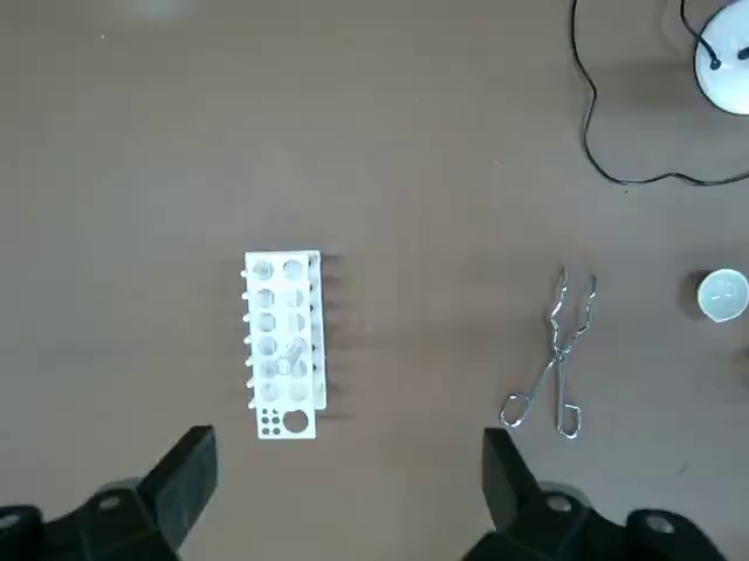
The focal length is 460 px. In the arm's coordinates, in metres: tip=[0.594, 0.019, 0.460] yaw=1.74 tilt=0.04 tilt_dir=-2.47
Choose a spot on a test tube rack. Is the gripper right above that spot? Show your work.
Test tube rack: pixel (284, 344)
Where the gripper would land: (382, 292)
Error right in the picture ≈ -0.111 m
Error up in the picture ≈ -0.051 m
Picture right, in the arm's axes = (cos(yaw), sin(yaw)) = (cos(1.74), sin(1.74)) = (-0.168, 0.986)
Picture up, in the arm's axes = (-sin(yaw), cos(yaw)) = (-0.986, -0.168)
Move = error right · picture right + error up · picture up = -0.111 · (-0.168, 0.986) + (-0.051) · (-0.986, -0.168) = (0.069, -0.101) m
New position = tip + move = (0.594, 0.019) + (0.069, -0.101) = (0.663, -0.082) m
Distance to move = √(0.069² + (-0.101)²) = 0.122 m
Lined up (within 0.02 m)? 0.122 ≥ 0.02, so no
